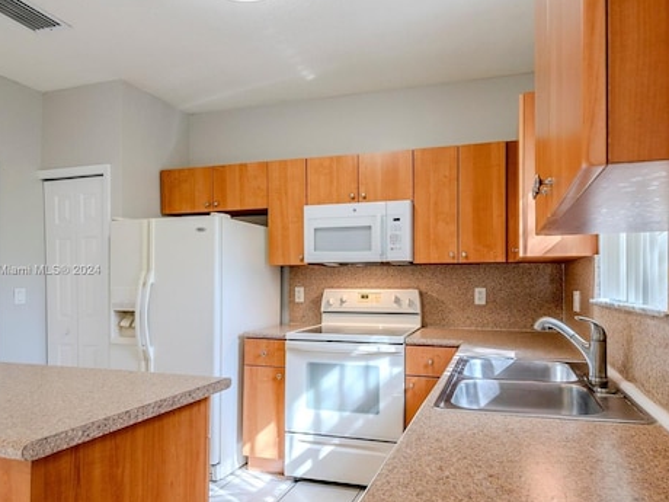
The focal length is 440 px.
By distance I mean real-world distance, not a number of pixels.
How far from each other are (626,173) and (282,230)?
8.69 ft

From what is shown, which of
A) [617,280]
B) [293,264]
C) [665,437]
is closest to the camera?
[665,437]

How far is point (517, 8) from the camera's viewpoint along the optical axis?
213 centimetres

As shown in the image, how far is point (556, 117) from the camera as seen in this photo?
0.59m

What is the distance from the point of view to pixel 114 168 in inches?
122

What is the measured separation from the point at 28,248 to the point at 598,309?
11.6ft

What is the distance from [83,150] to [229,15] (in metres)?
1.56

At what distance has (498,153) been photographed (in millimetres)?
2493

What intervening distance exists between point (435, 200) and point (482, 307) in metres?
0.78

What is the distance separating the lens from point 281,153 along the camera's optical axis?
3381 mm

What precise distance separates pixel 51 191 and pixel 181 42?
1.52 metres

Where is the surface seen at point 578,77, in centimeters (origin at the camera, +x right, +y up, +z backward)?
(25, 18, -43)

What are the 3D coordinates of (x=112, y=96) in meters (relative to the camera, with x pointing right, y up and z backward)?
(-1.47, 1.03, -3.16)

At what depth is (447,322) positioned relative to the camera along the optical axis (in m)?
2.85

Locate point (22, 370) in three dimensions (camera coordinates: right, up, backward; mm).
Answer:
(-1033, -403, -1558)

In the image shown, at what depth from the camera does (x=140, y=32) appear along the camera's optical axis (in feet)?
8.38

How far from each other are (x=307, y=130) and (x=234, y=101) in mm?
588

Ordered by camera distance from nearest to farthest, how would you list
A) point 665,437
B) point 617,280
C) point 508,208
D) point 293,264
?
point 665,437 → point 617,280 → point 508,208 → point 293,264

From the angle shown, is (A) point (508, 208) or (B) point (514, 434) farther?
(A) point (508, 208)

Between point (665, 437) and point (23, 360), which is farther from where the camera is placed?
point (23, 360)

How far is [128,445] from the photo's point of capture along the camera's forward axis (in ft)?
3.60

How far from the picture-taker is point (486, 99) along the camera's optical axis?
2851mm

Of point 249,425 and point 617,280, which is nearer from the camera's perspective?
point 617,280
